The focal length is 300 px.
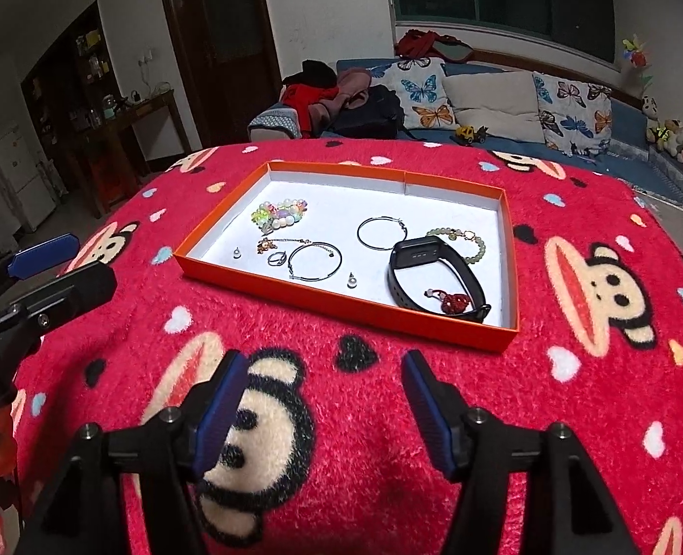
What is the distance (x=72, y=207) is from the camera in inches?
98.55

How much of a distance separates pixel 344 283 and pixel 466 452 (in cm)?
19.4

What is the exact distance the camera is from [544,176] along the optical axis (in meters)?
0.36

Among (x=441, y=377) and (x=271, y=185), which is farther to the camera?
(x=271, y=185)

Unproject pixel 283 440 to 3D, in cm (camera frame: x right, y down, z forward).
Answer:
(-3.5, 10.0, 16.4)

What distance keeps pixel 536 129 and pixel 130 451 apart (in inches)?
75.18

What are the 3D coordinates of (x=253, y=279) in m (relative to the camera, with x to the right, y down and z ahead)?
(-0.068, 0.001, 0.228)

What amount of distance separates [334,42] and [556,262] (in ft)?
6.51

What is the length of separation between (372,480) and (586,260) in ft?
0.96

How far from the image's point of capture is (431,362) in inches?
7.81

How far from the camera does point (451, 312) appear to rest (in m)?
0.22

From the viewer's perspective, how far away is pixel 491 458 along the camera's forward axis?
0.192 feet

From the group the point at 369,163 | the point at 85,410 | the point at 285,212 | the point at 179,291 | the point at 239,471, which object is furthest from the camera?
the point at 369,163

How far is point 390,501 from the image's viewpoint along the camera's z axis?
0.13 m

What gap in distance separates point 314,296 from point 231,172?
33.8 cm

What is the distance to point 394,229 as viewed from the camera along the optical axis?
295mm

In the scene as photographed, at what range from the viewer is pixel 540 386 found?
0.558ft

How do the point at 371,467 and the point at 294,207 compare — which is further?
the point at 294,207

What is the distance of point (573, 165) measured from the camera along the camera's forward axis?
1105 mm

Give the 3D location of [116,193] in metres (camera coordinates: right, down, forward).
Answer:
(-2.034, -0.770, 2.103)

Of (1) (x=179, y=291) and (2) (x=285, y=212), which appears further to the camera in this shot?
(2) (x=285, y=212)

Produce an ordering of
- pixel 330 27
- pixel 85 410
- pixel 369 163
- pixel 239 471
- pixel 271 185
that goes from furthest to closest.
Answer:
pixel 330 27
pixel 369 163
pixel 271 185
pixel 85 410
pixel 239 471

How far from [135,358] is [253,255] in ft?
0.49
